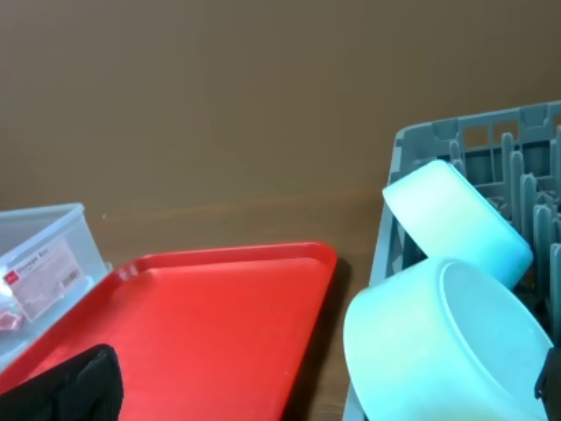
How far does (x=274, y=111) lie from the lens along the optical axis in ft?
2.033

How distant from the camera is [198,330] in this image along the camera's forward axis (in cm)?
43.9

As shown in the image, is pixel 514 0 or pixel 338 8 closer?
pixel 514 0

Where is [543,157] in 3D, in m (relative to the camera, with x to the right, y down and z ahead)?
(0.291, -0.059, 0.455)

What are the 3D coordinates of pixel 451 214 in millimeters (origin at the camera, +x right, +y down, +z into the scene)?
(107, 3, 267)

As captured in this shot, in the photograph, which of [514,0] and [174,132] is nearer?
[514,0]

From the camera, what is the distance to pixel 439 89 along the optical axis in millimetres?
534

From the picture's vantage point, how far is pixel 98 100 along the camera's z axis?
0.704 meters

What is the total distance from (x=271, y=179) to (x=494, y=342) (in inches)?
20.32

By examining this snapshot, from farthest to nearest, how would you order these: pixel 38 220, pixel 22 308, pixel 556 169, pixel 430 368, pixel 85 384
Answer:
pixel 38 220
pixel 22 308
pixel 556 169
pixel 430 368
pixel 85 384

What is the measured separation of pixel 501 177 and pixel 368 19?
0.248 m

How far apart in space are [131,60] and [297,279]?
0.414m

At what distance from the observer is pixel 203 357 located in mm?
399

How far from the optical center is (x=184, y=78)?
0.641 meters

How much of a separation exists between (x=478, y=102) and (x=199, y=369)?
439mm

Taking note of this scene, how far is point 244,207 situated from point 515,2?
449 mm

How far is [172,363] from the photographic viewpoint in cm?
40.6

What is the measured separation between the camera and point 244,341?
40.3 centimetres

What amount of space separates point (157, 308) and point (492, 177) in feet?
1.290

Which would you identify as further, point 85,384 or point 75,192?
point 75,192

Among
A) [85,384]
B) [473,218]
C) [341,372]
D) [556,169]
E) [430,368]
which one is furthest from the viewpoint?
[556,169]

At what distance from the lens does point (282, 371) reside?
13.99 inches

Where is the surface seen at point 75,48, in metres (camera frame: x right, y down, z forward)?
(-0.295, -0.236, 0.675)
